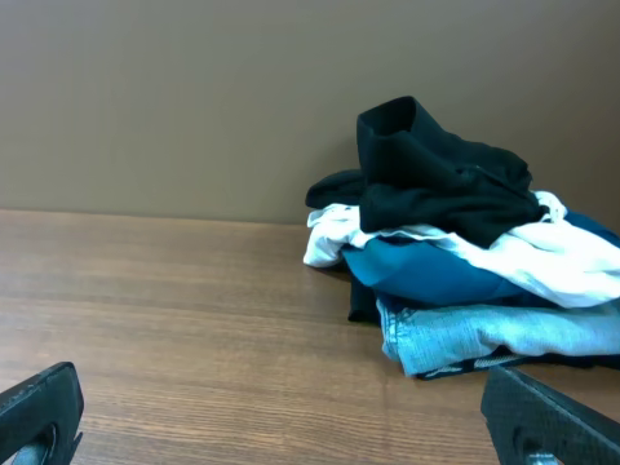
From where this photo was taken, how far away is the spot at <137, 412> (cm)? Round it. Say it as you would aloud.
thirty-one centimetres
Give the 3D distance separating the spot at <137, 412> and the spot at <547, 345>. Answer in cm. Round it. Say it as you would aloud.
thirty-three centimetres
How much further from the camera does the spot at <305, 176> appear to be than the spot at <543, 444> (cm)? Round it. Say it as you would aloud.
fifty-two centimetres
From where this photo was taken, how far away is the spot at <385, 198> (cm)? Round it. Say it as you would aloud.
thirty-eight centimetres
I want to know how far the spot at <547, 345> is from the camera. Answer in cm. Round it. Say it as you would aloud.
thirty-four centimetres
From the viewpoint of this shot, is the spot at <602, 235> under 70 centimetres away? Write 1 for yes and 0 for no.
1
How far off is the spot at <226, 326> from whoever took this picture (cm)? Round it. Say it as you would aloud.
forty-one centimetres
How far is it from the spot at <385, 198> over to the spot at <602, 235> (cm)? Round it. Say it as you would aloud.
twenty centimetres
